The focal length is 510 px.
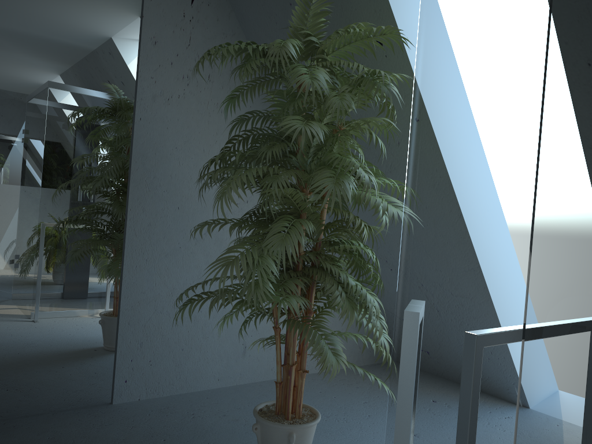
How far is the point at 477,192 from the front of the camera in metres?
0.46

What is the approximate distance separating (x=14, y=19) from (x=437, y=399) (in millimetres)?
2647

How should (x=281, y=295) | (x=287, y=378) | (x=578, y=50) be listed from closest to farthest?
(x=578, y=50) < (x=281, y=295) < (x=287, y=378)

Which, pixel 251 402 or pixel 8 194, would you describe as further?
pixel 251 402

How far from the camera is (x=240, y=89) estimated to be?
87.5 inches

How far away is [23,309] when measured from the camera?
2.48m

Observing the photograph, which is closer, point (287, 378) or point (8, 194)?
point (287, 378)

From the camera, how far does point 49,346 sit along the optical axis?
8.39 feet

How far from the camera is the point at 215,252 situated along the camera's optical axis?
3078 mm

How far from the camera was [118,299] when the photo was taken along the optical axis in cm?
276

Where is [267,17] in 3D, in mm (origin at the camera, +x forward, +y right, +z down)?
(2886, -158, -1150)

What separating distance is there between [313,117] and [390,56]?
672 mm

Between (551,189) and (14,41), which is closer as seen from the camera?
(551,189)

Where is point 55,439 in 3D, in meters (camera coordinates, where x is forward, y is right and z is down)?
(2.30, -1.08, 0.97)

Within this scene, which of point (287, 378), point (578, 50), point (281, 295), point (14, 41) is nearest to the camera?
point (578, 50)

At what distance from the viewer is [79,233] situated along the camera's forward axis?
2.62 m

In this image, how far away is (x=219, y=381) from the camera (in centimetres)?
314

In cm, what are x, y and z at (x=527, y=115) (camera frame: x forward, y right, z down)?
(45, 20, -9)

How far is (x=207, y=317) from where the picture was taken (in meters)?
3.07

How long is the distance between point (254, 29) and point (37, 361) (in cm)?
215

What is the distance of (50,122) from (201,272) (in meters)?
1.14

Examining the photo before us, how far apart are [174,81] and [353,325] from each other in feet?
7.00

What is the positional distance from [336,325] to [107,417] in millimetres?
1696
